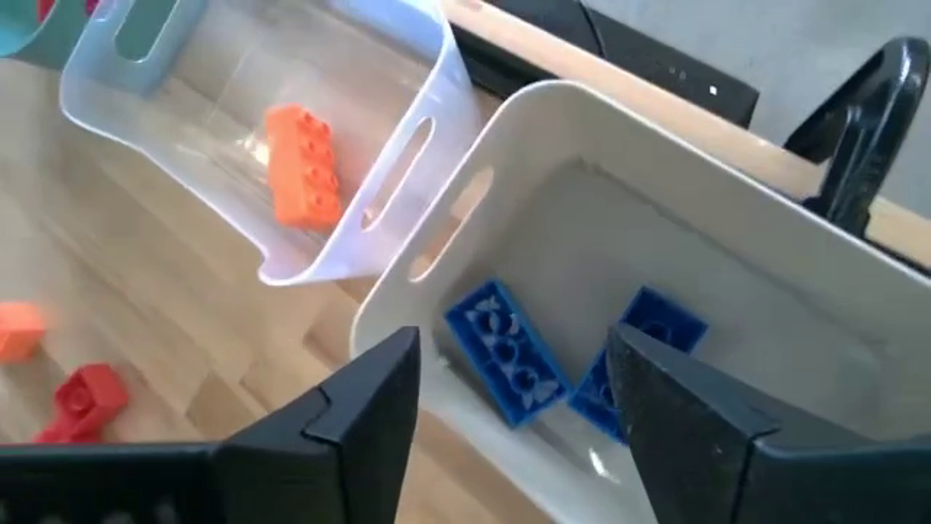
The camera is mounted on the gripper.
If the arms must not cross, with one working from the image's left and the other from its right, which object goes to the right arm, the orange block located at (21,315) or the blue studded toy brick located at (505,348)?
The blue studded toy brick
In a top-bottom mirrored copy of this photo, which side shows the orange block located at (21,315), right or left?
Left
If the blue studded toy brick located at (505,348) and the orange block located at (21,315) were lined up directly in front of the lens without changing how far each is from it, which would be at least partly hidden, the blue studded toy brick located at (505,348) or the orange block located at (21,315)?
The orange block
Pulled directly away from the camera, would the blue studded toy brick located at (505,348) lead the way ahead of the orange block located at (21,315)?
No
